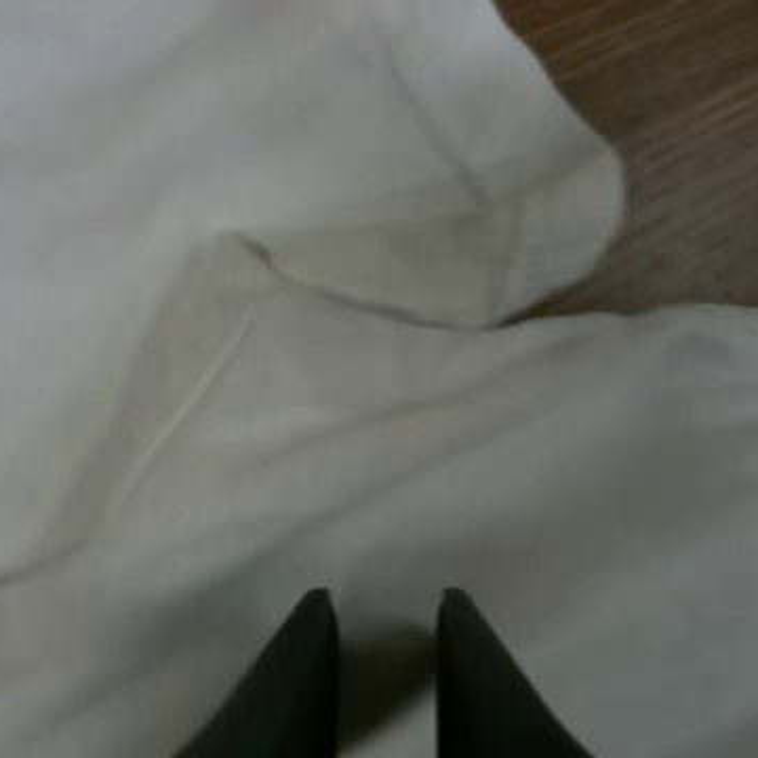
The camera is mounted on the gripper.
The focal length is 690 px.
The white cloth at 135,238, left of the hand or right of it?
left

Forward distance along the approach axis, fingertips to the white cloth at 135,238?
3.2 cm

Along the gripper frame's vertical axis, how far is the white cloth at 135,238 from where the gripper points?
up by 4.6 cm

